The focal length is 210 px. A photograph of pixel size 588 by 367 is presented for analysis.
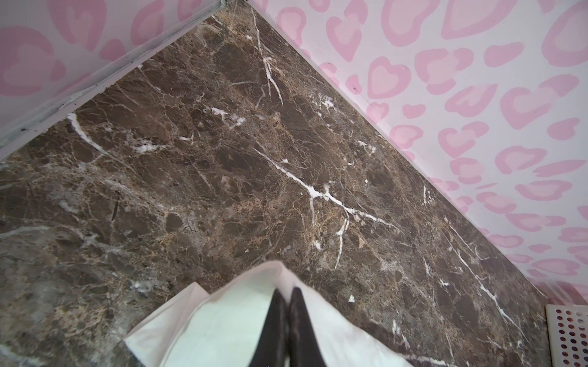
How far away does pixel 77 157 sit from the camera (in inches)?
7.34

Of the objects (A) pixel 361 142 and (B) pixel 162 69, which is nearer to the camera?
(B) pixel 162 69

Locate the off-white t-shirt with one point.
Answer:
[223,327]

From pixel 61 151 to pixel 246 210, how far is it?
0.173 metres

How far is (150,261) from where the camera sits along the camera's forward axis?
19.0cm

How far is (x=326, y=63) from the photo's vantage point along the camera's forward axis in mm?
395

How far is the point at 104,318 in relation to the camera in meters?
0.166

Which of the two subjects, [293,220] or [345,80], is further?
[345,80]

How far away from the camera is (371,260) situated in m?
0.308

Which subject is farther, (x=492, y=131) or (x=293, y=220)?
(x=492, y=131)

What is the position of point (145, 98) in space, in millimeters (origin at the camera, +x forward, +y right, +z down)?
(227, -156, -88)

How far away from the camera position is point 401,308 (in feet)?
1.014

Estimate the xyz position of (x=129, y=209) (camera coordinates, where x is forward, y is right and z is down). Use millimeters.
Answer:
(193, -149, 23)

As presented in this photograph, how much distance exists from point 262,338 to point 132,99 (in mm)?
257

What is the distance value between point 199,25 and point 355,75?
26.9cm

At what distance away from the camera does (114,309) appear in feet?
0.560

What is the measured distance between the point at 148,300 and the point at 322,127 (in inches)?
11.85

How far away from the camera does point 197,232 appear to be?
21.4 cm
